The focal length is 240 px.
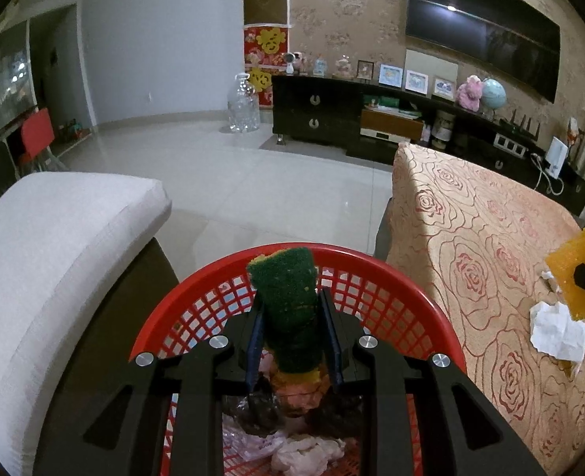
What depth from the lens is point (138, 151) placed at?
1.51 m

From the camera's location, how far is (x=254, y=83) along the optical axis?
5.103 feet

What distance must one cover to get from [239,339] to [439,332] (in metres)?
0.13

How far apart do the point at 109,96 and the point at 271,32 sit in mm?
2131

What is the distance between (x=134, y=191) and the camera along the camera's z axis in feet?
1.07

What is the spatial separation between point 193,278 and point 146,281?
29.0cm

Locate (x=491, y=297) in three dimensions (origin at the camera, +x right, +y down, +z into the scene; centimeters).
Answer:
(24.2, 7.2, 21.7)

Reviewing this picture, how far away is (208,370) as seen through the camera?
0.06 meters

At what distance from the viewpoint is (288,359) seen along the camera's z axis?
4.03 inches

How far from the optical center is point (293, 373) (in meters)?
0.10

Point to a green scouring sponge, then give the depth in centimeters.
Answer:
[287, 303], 10.0 centimeters

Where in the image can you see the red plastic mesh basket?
(370, 287)

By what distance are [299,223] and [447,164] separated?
0.57m

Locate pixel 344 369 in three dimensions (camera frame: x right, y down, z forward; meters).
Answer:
(0.016, 0.041, 0.067)

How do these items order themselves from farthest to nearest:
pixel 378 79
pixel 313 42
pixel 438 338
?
pixel 313 42
pixel 378 79
pixel 438 338

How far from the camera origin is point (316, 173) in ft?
3.87

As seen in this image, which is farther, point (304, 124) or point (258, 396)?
point (304, 124)

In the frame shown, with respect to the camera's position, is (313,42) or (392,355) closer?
(392,355)

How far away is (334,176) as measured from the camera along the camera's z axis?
3.808ft
